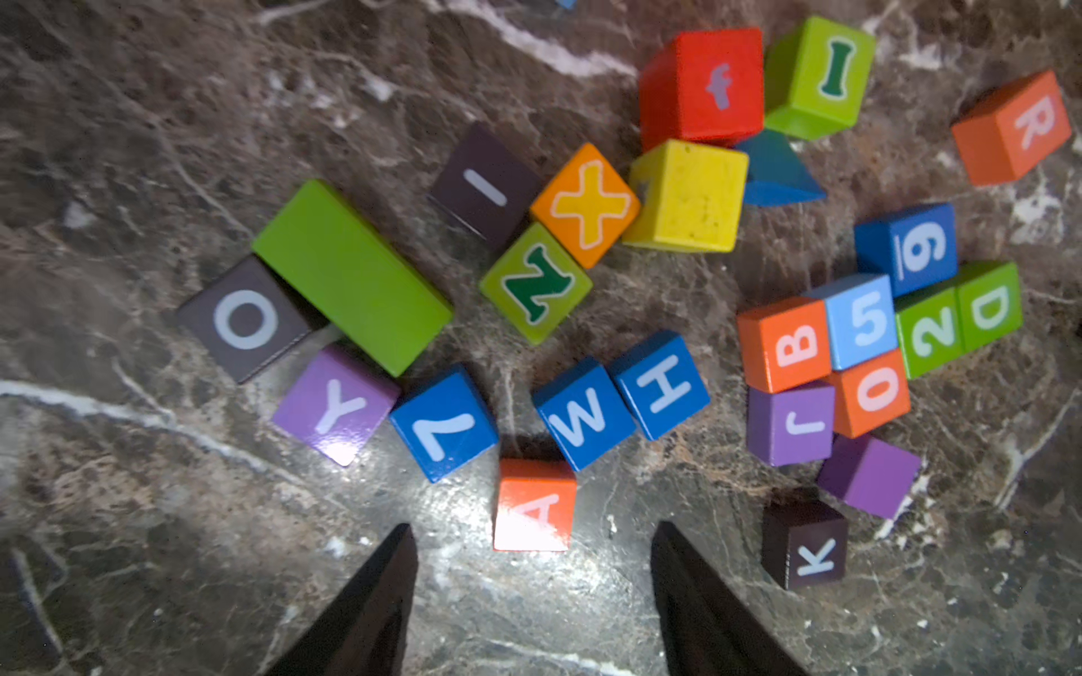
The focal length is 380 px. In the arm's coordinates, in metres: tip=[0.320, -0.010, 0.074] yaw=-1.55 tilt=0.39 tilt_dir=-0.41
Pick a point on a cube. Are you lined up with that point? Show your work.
Cube: pixel (535, 285)
Where the gripper would land: (506, 441)
Error right in the image ≈ 0.008 m
Error up in the image ≈ 0.060 m
Image right, in the arm's axes = (cos(yaw), sin(yaw)) = (cos(-1.55), sin(-1.55)) = (0.021, -1.000)
Image up, in the arm's axes = (-sin(yaw), cos(yaw)) = (1.000, 0.021)
Move = error right · image right + error up · image up = 0.008 · (0.021, -1.000) + 0.060 · (1.000, 0.021) = (0.060, -0.007) m
New position = tip + move = (0.320, -0.010) + (0.060, -0.007) = (0.380, -0.017) m
Distance to move = √(0.060² + (-0.007)²) = 0.060 m
Lined up (within 0.02 m)? 0.060 ≥ 0.02, so no
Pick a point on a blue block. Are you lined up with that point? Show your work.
Blue block: pixel (445, 426)
Where the gripper would land: (506, 441)
Error right in the image ≈ -0.024 m
Error up in the image ≈ 0.013 m
Image right, in the arm's axes = (cos(yaw), sin(yaw)) = (cos(-1.55), sin(-1.55)) = (0.021, -1.000)
Image up, in the arm's axes = (-sin(yaw), cos(yaw)) = (1.000, 0.021)
Move = error right · image right + error up · image up = -0.024 · (0.021, -1.000) + 0.013 · (1.000, 0.021) = (0.012, 0.024) m
New position = tip + move = (0.320, -0.010) + (0.012, 0.024) = (0.332, 0.014) m
Distance to move = √(0.012² + 0.024²) = 0.027 m
Lined up (within 0.02 m)? 0.027 ≥ 0.02, so no
